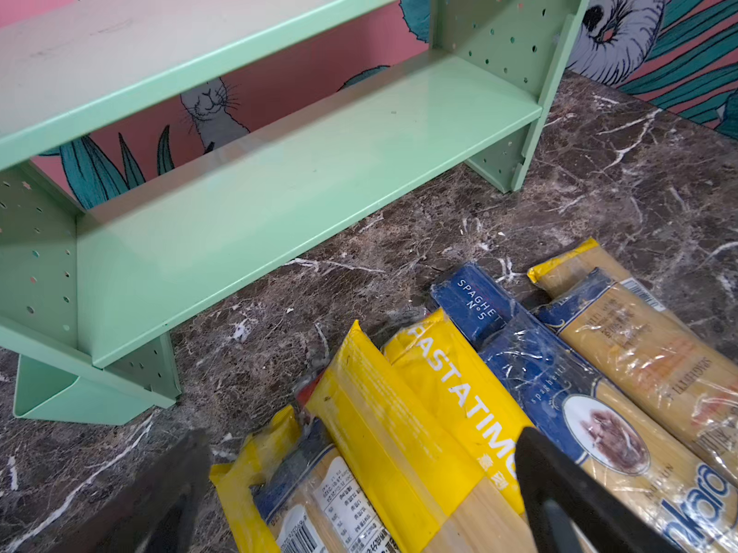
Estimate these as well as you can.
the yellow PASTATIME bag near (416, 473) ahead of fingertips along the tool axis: 7.2 centimeters.
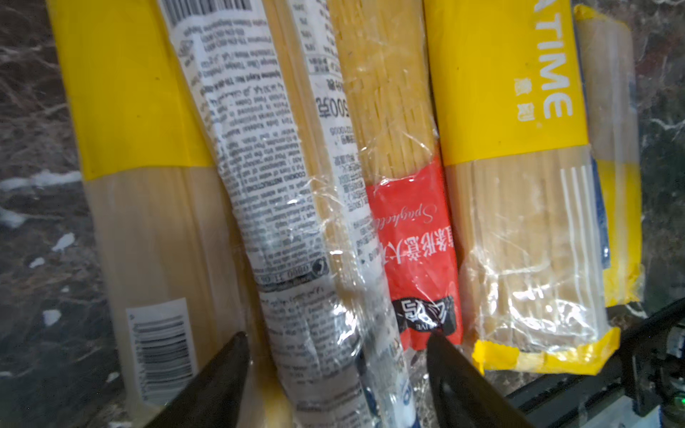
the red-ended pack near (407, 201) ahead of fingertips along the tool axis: 5.4 centimeters.
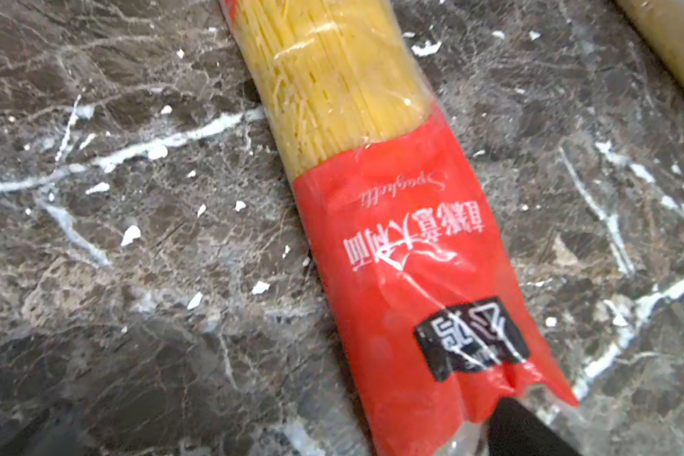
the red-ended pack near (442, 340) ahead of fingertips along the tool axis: 4.2 centimeters.
